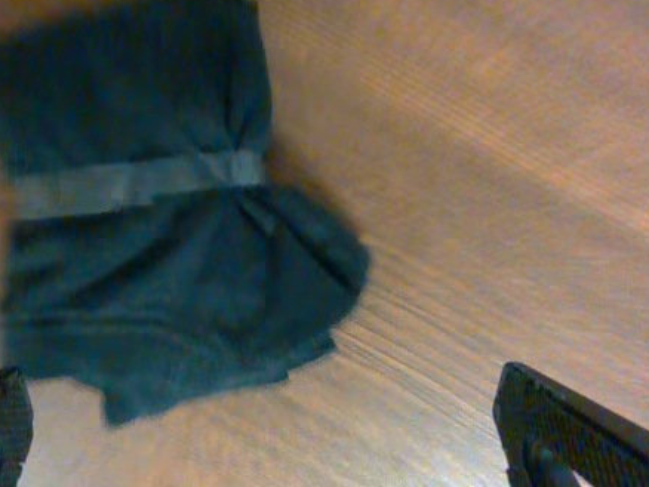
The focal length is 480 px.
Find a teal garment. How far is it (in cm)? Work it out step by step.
Position in the image: (181, 292)
Endpoints: (106, 10), (209, 393)
Apparent size = √((209 − 106)² + (393 − 10)²) = 397 px
Physical size ≈ 17.7 cm
Distance from the camera = focal length × physical size / apparent size = 480 × 17.7 / 397 = 21.4 cm
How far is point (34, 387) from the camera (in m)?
0.22
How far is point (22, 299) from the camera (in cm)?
21.6
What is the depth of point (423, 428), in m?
0.20
